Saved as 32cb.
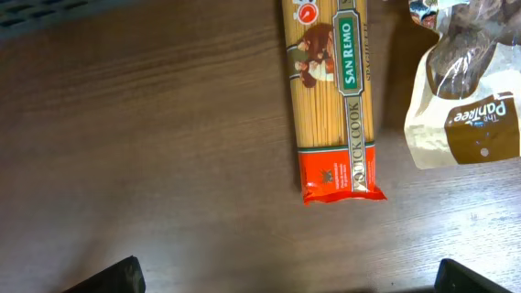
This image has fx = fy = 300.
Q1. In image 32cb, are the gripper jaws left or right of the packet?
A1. left

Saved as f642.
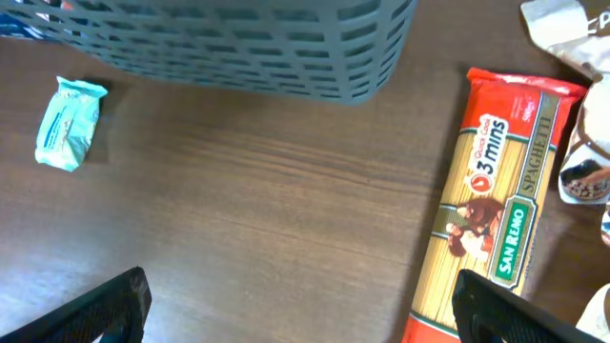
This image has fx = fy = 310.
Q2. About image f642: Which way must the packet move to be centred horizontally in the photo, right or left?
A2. right

